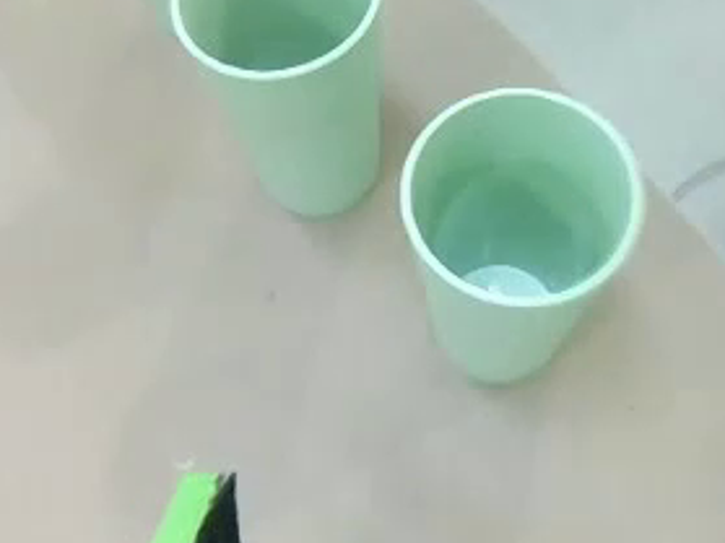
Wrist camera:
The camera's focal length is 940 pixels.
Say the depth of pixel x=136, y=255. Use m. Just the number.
0.506
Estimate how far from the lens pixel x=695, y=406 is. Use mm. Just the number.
451
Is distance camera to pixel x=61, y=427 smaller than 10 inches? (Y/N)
N
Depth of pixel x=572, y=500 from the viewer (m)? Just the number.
0.441
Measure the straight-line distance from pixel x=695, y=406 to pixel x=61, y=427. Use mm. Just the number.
332
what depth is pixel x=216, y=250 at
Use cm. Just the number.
50.3
